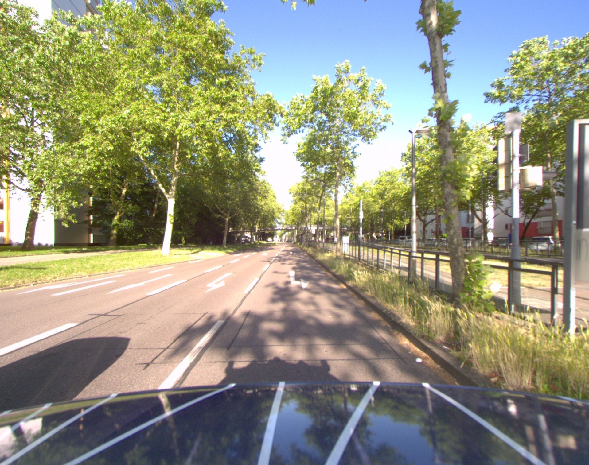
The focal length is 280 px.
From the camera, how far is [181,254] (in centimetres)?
2518

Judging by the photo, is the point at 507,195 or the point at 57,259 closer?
the point at 507,195

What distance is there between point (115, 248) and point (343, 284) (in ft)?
91.9

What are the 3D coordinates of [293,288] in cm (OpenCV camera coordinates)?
(-11, 191, 941)

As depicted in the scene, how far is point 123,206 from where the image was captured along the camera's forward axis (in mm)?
29668

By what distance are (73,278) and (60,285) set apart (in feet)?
3.21

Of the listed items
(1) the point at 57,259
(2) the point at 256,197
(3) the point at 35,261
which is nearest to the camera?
(3) the point at 35,261

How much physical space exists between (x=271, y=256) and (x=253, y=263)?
7026mm

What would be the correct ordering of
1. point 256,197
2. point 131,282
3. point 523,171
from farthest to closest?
point 256,197 → point 131,282 → point 523,171

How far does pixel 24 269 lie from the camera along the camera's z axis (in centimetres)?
1207

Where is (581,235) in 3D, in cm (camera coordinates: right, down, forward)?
(329, 4, 340)

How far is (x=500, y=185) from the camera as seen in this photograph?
238 inches

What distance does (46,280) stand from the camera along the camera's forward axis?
1082 centimetres

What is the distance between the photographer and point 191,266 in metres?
18.0

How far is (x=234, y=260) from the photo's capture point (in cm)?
2296

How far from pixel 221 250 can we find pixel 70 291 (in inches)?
962

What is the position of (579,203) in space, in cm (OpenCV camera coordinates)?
(322, -32, 337)

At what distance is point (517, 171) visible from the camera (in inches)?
224

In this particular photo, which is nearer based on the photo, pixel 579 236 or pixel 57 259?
pixel 579 236

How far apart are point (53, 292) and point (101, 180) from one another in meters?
18.7

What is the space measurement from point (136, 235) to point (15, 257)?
1914 cm

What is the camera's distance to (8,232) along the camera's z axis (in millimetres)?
32469

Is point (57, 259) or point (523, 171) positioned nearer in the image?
point (523, 171)
